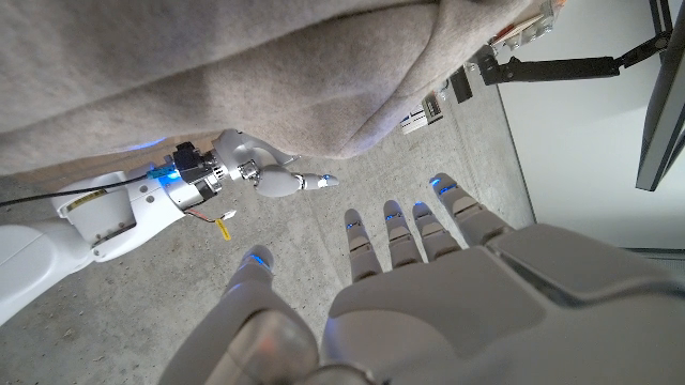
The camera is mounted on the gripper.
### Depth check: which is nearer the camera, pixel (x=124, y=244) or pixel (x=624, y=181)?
I'd say pixel (x=124, y=244).

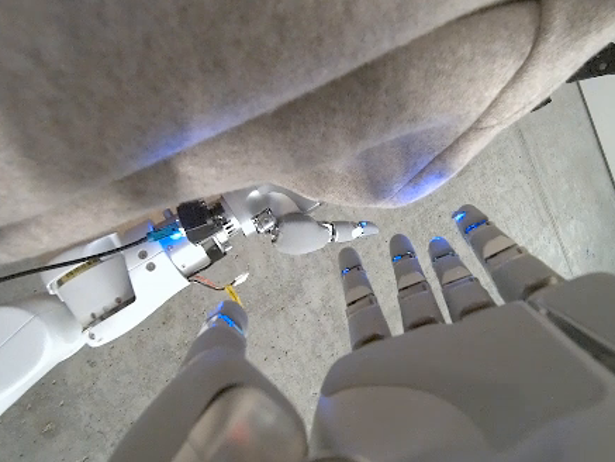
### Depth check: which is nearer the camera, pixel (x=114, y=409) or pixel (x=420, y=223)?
I'd say pixel (x=114, y=409).

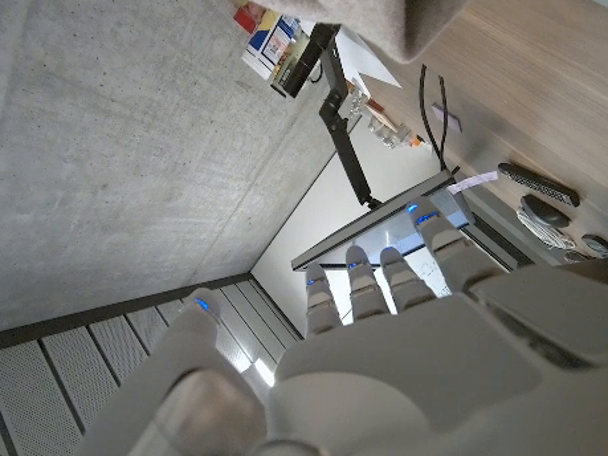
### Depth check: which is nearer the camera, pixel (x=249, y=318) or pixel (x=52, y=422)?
I'd say pixel (x=52, y=422).

